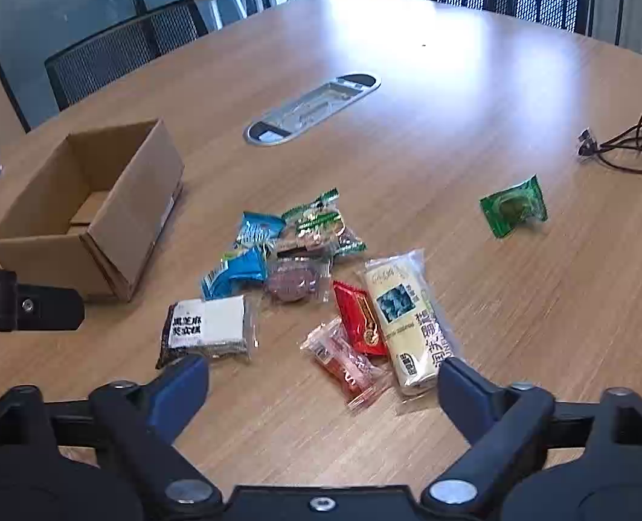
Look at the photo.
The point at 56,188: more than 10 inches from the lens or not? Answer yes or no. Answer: yes
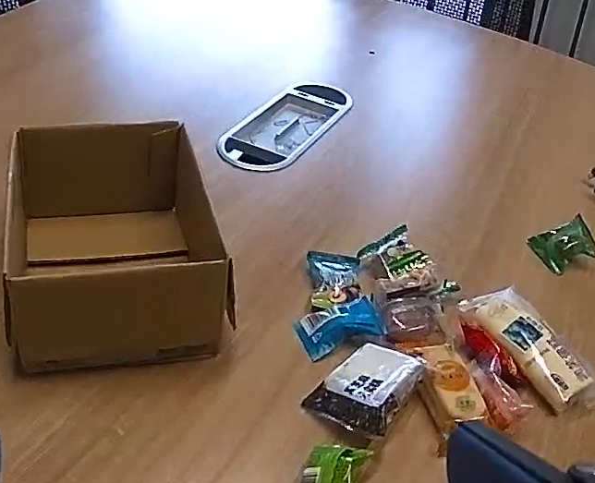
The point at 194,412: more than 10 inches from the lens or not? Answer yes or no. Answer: yes
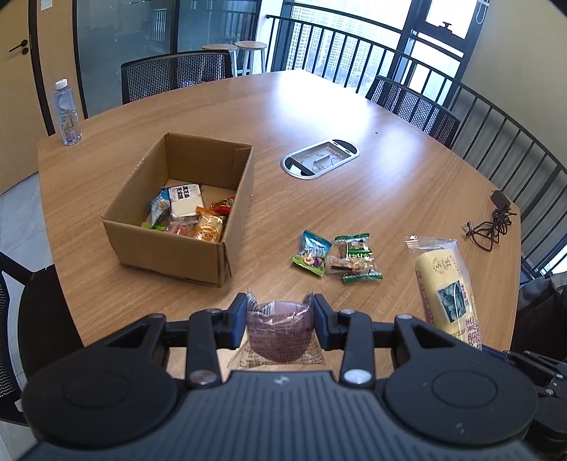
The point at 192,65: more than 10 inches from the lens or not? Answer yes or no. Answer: yes
